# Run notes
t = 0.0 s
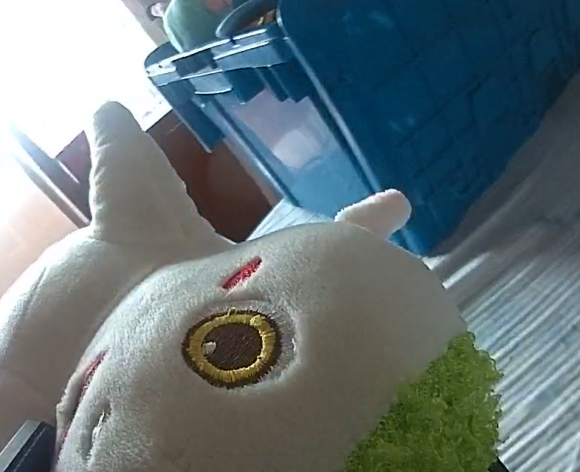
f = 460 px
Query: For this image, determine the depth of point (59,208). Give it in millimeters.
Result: It's roughly 1787 mm from the lens.
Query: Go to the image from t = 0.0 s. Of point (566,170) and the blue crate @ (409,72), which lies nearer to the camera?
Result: Looks like the blue crate @ (409,72).
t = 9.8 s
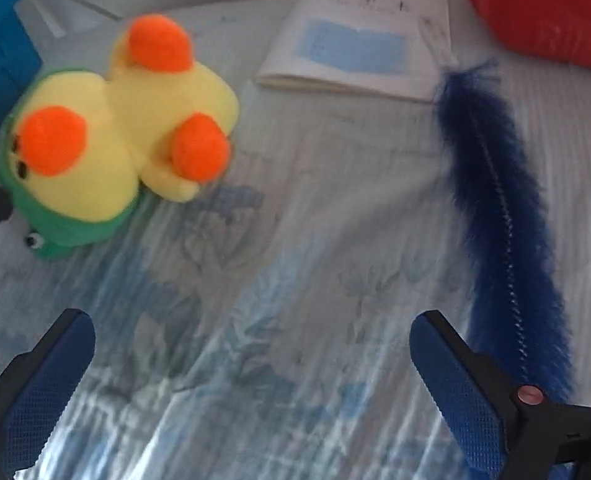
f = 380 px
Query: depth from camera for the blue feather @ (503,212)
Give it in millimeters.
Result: About 218 mm from the camera.
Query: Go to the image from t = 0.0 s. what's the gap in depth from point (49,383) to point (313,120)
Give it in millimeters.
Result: About 292 mm further away.
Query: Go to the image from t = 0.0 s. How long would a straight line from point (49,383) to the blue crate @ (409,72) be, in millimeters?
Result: I'd say 329 mm.
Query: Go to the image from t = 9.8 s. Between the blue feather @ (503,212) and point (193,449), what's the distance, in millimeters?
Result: Around 235 mm.
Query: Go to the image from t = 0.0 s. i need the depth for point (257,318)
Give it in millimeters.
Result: Its depth is about 85 mm.
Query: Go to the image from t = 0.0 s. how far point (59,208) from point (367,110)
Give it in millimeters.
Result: Estimated: 1792 mm.
